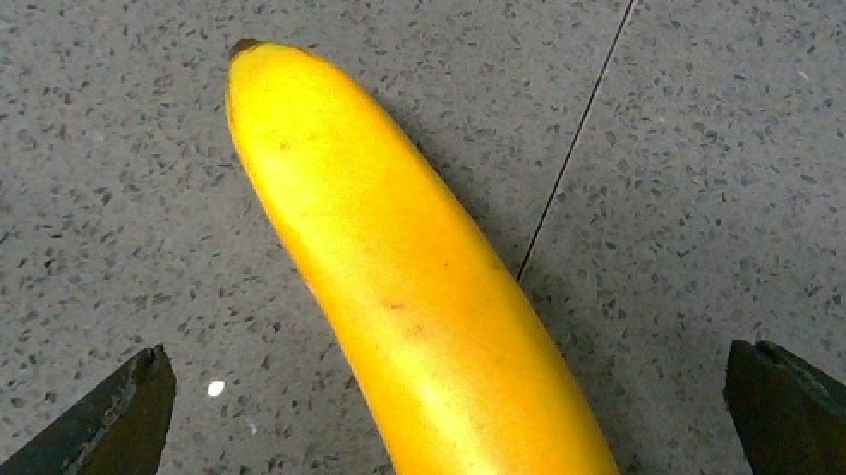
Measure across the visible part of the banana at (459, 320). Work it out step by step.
Actual size ≈ 3.3 cm
Edges: (352, 367), (522, 294)
Apparent size = √((522 - 352)² + (367 - 294)²) = 185 px
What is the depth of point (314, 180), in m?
0.13
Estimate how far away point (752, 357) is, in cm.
9.4
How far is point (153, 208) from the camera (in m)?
0.17
